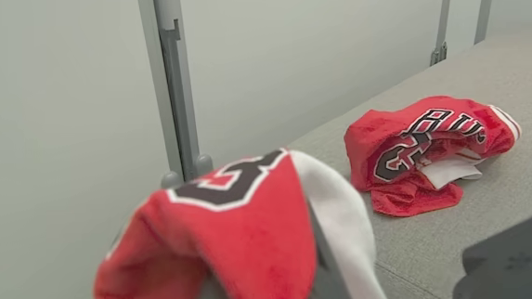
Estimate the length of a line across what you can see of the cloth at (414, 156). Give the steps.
Actual span ≈ 18.6 cm
Edge pixels: (351, 171), (520, 133)
Span in pixels = √((520 − 351)² + (171 − 133)²) = 173 px
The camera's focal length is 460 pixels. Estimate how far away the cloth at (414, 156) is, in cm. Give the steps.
Depth = focal length × actual span ÷ span in pixels = 460 × 18.6 ÷ 173 = 49.5 cm
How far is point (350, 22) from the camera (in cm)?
110.4
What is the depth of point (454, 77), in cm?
82.0
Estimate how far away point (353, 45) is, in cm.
115.2
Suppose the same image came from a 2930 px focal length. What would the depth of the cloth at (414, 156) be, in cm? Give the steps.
Depth = focal length × actual span ÷ span in pixels = 2930 × 18.6 ÷ 173 = 315.0 cm
